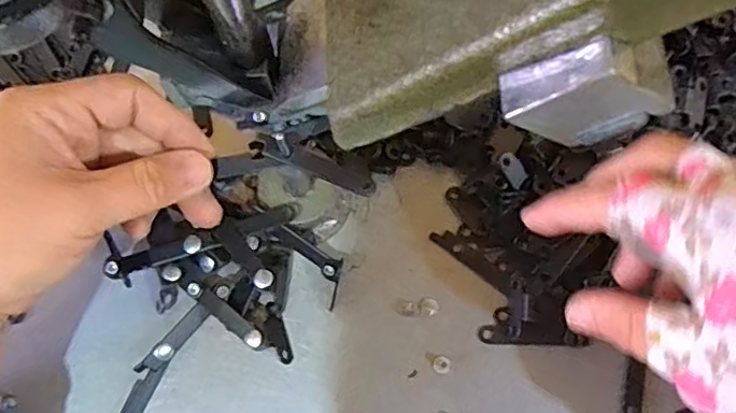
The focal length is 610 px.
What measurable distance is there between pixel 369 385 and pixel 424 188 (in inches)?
3.86

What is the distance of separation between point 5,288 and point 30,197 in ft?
0.111

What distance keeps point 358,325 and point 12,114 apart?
0.545ft

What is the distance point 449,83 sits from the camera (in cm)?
10.9

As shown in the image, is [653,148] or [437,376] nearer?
[653,148]

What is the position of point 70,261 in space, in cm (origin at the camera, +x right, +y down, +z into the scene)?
(-10.8, 2.0, 22.1)

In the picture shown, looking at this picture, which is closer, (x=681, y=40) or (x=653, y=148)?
(x=653, y=148)

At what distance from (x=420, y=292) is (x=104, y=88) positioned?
0.533 ft

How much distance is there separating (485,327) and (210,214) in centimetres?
13.6

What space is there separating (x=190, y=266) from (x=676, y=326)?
0.203 meters

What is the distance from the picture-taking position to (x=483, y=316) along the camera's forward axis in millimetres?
285

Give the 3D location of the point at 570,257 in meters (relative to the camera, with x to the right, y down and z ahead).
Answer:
(0.093, 0.023, 0.278)

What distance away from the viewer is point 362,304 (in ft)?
0.939

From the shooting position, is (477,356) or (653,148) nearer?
(653,148)

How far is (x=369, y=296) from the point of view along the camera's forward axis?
0.287 m

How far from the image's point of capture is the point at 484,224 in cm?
29.2

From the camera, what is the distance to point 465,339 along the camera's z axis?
283mm

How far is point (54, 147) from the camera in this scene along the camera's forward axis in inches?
8.76

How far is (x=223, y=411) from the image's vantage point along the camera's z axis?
0.909 feet

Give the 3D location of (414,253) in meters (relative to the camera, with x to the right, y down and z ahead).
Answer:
(0.023, 0.023, 0.293)

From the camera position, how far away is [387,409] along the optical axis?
0.275 m
